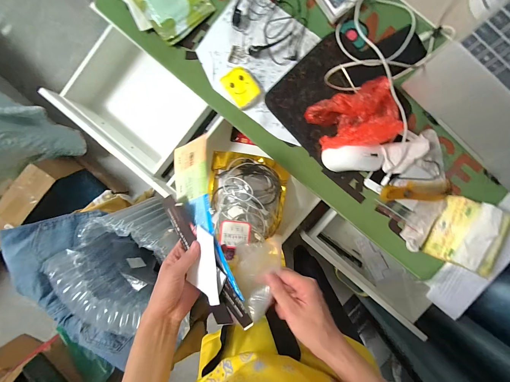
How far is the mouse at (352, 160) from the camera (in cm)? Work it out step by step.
Endpoints: (321, 158), (384, 157)
True size ≈ 12.3 cm
Apparent size = sqrt((384 - 321)^2 + (158 - 157)^2) = 63 px
Focal length ≈ 240 px
Distance from the camera = focal length * true size / apparent size = 240 * 12.3 / 63 = 46.9 cm
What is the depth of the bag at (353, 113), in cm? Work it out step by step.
Endpoints: (304, 118), (390, 85)
True size ≈ 17.4 cm
Apparent size = sqrt((390 - 304)^2 + (118 - 85)^2) = 92 px
Distance from the camera = focal length * true size / apparent size = 240 * 17.4 / 92 = 45.4 cm
